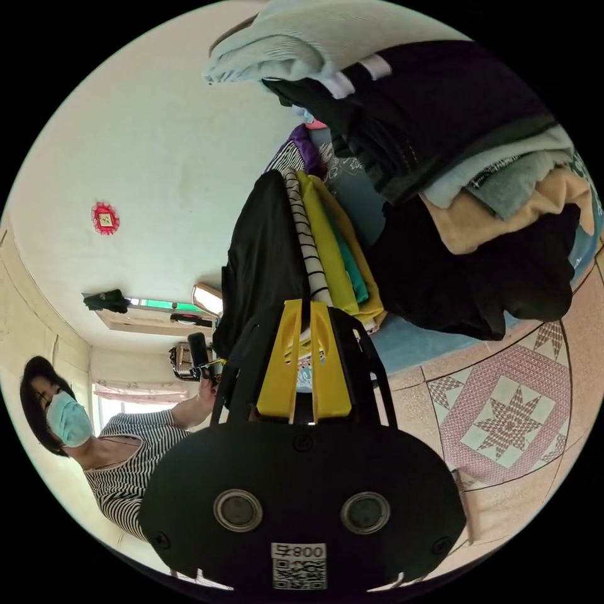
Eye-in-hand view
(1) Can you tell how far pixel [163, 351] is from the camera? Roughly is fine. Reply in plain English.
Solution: Close to 3.1 meters.
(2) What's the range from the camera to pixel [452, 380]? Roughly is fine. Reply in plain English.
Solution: The camera is 0.6 meters from pixel [452, 380].
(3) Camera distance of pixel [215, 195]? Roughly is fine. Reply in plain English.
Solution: Around 1.0 meters.
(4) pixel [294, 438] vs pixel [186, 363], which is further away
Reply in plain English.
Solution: Pixel [186, 363] is further.
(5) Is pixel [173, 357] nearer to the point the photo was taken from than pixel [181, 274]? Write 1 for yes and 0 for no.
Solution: 0
